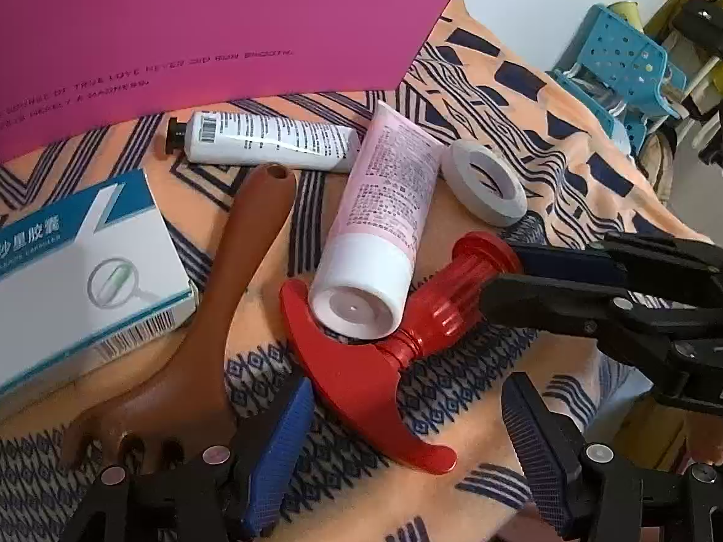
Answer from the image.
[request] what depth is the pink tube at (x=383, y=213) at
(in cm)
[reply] 14 centimeters
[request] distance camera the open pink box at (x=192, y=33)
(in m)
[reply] 0.13 meters
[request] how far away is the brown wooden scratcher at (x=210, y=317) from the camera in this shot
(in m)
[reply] 0.11 meters
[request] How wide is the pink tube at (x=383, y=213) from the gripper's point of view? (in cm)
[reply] 3 centimeters
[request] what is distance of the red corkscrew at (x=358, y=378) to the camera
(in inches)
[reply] 5 inches
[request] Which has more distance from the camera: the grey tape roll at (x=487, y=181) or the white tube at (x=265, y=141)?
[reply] the grey tape roll
